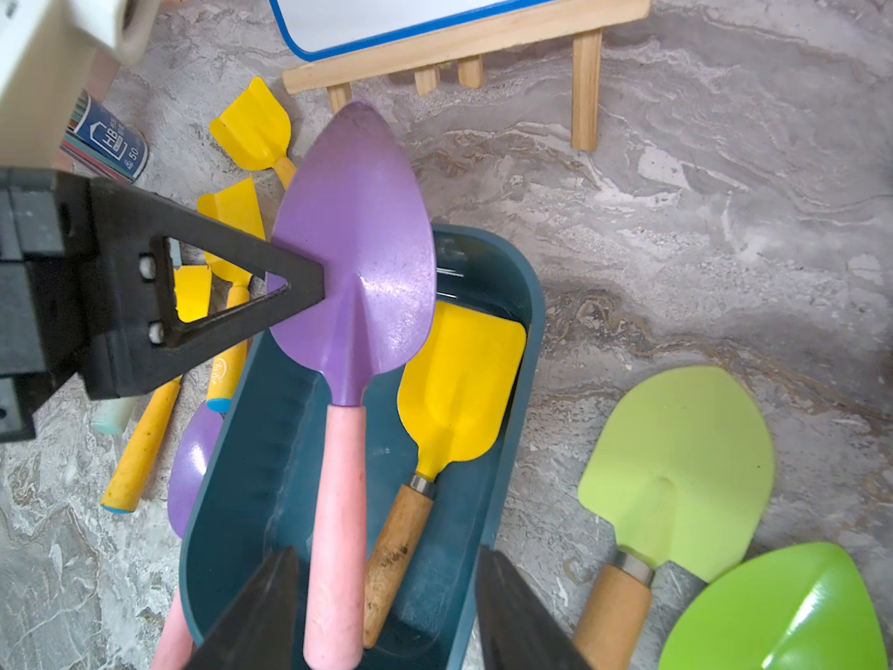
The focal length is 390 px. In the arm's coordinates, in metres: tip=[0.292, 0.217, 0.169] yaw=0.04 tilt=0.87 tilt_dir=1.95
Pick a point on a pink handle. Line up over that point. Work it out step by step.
Pink handle: pixel (337, 519)
Spot straight below the gripper: (489, 529)
Error right in the picture ~ -0.048 m
Error up in the picture ~ 0.008 m
Picture right, in the arm's axes = (cos(yaw), sin(yaw)) = (cos(0.04), sin(0.04)) = (0.999, 0.040)
Picture up, in the arm's axes = (-sin(yaw), cos(yaw)) = (-0.040, 0.999)
Move = error right * picture right + error up * picture up = -0.048 * (0.999, 0.040) + 0.008 * (-0.040, 0.999) = (-0.048, 0.006) m
Target = tip + move = (0.292, 0.217) + (-0.048, 0.006) = (0.244, 0.223) m
Length of the move = sqrt((-0.048)**2 + 0.006**2) = 0.048 m
Lined up to begin with (within 0.02 m)? 0.048 >= 0.02, so no
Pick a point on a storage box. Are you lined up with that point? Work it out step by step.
Storage box: pixel (262, 457)
Spot straight below the gripper: (489, 529)
Error right in the picture ~ -0.144 m
Error up in the picture ~ 0.040 m
Picture right, in the arm's axes = (cos(yaw), sin(yaw)) = (cos(0.04), sin(0.04)) = (0.999, 0.040)
Picture up, in the arm's axes = (-sin(yaw), cos(yaw)) = (-0.040, 0.999)
Move = error right * picture right + error up * picture up = -0.144 * (0.999, 0.040) + 0.040 * (-0.040, 0.999) = (-0.145, 0.034) m
Target = tip + move = (0.292, 0.217) + (-0.145, 0.034) = (0.147, 0.251) m
Length of the move = sqrt((-0.145)**2 + 0.034**2) = 0.149 m
Lined up (within 0.02 m)? 0.149 >= 0.02, so no
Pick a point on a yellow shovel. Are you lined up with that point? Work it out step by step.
Yellow shovel: pixel (458, 377)
Spot straight below the gripper: (489, 529)
Error right in the picture ~ -0.011 m
Error up in the picture ~ 0.083 m
Picture right, in the arm's axes = (cos(yaw), sin(yaw)) = (cos(0.04), sin(0.04)) = (0.999, 0.040)
Picture up, in the arm's axes = (-sin(yaw), cos(yaw)) = (-0.040, 0.999)
Move = error right * picture right + error up * picture up = -0.011 * (0.999, 0.040) + 0.083 * (-0.040, 0.999) = (-0.014, 0.082) m
Target = tip + move = (0.292, 0.217) + (-0.014, 0.082) = (0.278, 0.299) m
Length of the move = sqrt((-0.014)**2 + 0.082**2) = 0.083 m
Lined up (within 0.02 m)? 0.083 >= 0.02, so no
